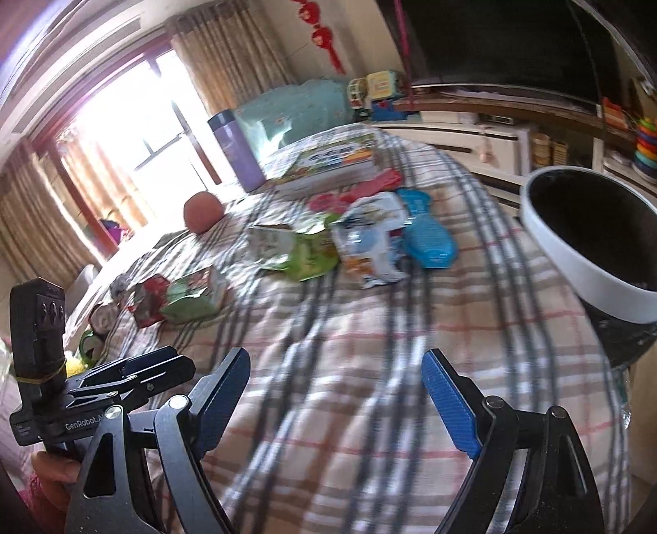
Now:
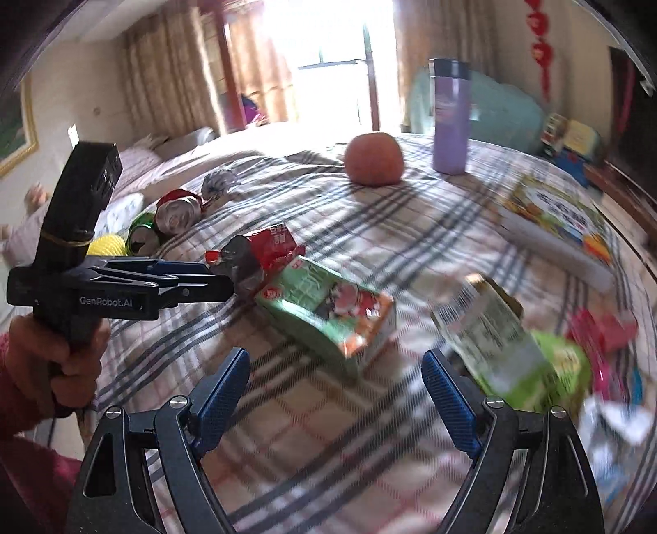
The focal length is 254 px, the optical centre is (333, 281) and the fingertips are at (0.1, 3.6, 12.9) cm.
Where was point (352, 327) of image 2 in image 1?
[201, 287]
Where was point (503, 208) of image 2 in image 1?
[277, 185]
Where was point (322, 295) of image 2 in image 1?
[186, 288]
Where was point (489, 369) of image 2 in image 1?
[275, 259]
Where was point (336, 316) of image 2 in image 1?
[194, 290]
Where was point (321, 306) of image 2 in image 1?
[186, 291]
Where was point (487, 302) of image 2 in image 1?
[258, 235]
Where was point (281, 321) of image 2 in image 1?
[177, 315]
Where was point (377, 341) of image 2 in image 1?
[218, 289]
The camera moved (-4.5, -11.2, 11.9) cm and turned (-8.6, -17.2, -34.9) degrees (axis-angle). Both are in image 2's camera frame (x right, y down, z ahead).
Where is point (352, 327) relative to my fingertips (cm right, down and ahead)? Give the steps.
Same point in image 1: (201, 287)
Lens distortion: too large to triangulate
Depth by eye ~ 13.3 cm
Right of the camera = (x - centre x) * depth / focal length = (352 - 333) * 13.3 / 254 = 1.0 cm
Down from the camera = (y - centre y) * depth / focal length = (327 - 281) * 13.3 / 254 = 2.4 cm
Offset = (right, down, depth) - fingertips = (1.0, 2.4, 13.3) - (0.1, 3.6, 12.9) = (0.9, -1.2, 0.4) cm
If I closed now, would that point be between the fingertips? maybe
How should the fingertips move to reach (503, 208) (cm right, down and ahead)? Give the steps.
Same point in image 1: (277, 185)
Lens distortion: too large to triangulate
Depth by eye ~ 22.0 cm
Right of the camera ~ 18.3 cm
Down from the camera ~ -7.9 cm
Offset = (right, down, depth) - fingertips = (18.3, -7.9, 22.0) - (0.1, 3.6, 12.9) = (18.2, -11.5, 9.1) cm
If I closed now, would that point be between the fingertips? no
